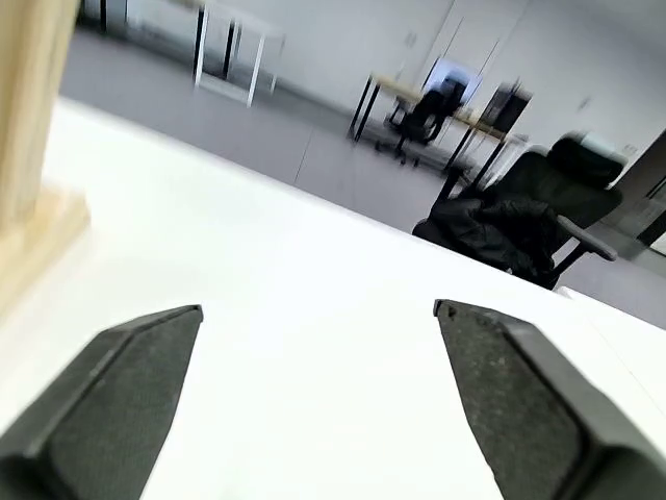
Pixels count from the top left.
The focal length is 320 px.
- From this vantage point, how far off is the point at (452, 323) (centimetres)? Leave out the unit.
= 9.3
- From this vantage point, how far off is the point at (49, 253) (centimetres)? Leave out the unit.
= 24.8
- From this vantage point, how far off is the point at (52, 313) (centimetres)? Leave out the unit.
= 21.9
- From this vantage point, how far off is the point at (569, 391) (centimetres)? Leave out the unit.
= 5.5
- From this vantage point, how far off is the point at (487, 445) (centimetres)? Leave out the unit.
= 7.1
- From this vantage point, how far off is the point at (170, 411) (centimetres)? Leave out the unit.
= 8.4
